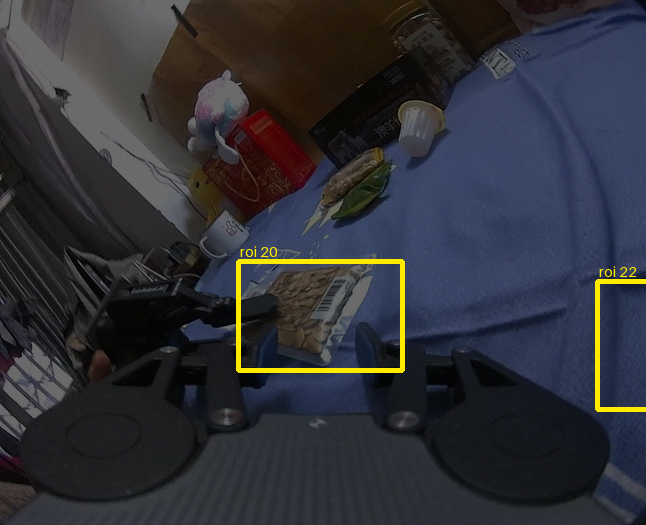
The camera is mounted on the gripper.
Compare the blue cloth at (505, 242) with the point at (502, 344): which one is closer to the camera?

The point at (502, 344), I think.

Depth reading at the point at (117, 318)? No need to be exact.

Close to 20 centimeters.

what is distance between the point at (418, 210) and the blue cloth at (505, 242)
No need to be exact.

About 9 centimeters.

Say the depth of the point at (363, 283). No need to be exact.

It's about 18 centimeters away.

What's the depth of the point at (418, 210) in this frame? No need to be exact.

The camera is 20 centimeters from the point at (418, 210).

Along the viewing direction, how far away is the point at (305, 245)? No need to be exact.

It's roughly 33 centimeters from the lens.

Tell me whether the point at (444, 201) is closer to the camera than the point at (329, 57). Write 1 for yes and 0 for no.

1

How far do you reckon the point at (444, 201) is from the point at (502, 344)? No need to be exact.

That's roughly 11 centimeters.

